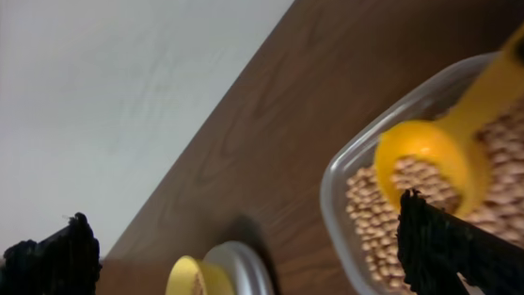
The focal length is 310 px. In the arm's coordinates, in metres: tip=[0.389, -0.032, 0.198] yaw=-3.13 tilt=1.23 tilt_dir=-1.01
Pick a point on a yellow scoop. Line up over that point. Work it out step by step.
Yellow scoop: pixel (438, 141)
Where the gripper would land: (500, 269)
Error right in the image ≈ 0.013 m, ignoring height (the point only appears left of the landing spot because of the viewpoint)
Error up in the image ≈ 0.069 m
Image right, in the arm's axes = (cos(yaw), sin(yaw)) = (cos(-3.13), sin(-3.13)) = (-1.000, -0.012)
Image up, in the arm's axes = (-sin(yaw), cos(yaw)) = (0.012, -1.000)
Move = error right × image right + error up × image up = 0.013 × (-1.000, -0.012) + 0.069 × (0.012, -1.000) = (-0.012, -0.069) m
Target = tip + move = (0.389, -0.032) + (-0.012, -0.069) = (0.377, -0.101) m
Length of the move = √((-0.012)² + (-0.069)²) = 0.070 m
Already lined up (within 0.02 m)? 0.070 ≥ 0.02, so no
